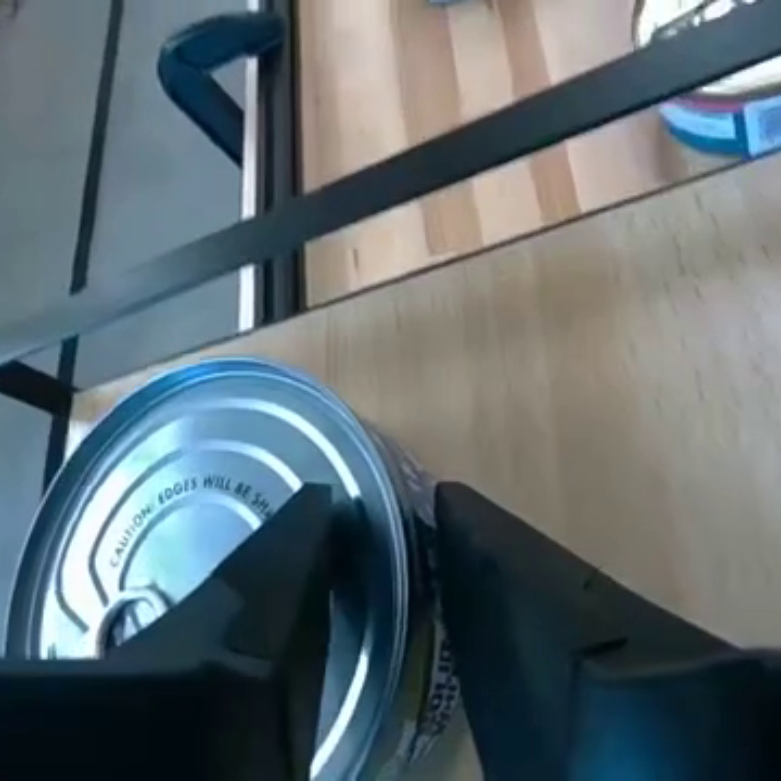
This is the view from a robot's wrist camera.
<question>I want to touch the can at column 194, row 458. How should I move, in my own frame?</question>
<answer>32 mm to the left, 5 mm up and 10 mm forward</answer>
